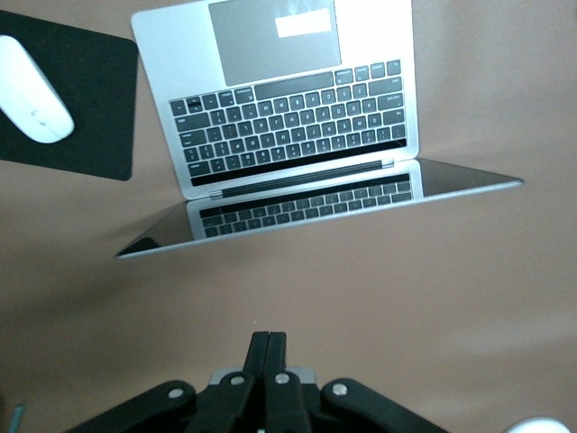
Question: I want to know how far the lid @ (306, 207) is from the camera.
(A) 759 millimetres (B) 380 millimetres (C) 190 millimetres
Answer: (B)

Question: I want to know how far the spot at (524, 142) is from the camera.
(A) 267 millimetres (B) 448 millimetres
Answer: (B)

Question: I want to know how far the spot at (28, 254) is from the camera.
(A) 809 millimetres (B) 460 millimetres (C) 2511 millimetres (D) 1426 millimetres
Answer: (B)

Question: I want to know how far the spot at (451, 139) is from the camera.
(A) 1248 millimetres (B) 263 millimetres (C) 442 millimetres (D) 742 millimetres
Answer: (C)

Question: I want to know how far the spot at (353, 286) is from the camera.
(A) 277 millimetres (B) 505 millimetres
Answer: (B)

